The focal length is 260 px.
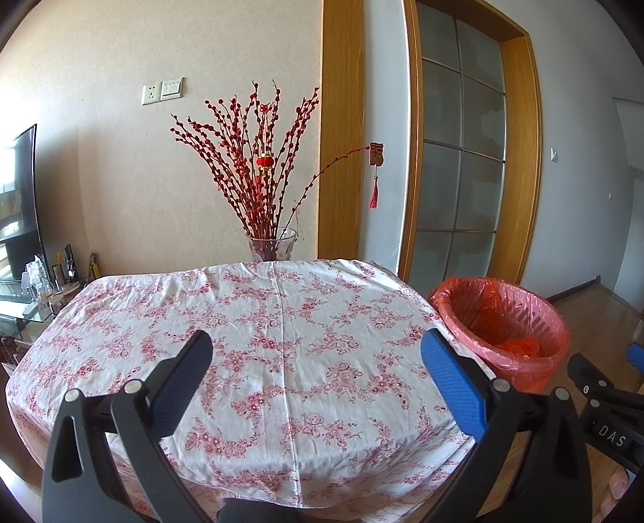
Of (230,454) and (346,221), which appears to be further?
(346,221)

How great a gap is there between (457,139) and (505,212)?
0.621 meters

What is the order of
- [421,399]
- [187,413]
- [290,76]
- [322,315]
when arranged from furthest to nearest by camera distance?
[290,76], [322,315], [421,399], [187,413]

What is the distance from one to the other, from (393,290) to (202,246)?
2.429 feet

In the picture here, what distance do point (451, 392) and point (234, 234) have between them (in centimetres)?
92.0

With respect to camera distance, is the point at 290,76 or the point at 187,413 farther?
the point at 290,76

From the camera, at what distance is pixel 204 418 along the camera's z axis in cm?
19.1

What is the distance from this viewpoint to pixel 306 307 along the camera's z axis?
0.402 metres

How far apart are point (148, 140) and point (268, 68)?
51.2 cm

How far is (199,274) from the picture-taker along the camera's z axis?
0.457 m

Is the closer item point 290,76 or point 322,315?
point 322,315

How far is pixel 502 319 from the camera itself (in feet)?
1.523

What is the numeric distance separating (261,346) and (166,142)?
33.00 inches

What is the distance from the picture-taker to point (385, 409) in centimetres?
22.1

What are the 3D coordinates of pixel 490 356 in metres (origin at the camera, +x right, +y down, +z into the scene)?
(0.229, 0.128, 0.272)

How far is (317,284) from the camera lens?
1.567 ft

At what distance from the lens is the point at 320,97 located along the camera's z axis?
765 mm

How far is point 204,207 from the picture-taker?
0.844 m

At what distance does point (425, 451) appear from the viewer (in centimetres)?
20.1

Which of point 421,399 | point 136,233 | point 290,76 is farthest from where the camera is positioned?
point 136,233

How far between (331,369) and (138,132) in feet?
3.315

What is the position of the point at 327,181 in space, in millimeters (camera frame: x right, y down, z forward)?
(19, -286, 885)

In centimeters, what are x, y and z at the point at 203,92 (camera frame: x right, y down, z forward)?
(-41.6, -60.3, 68.6)
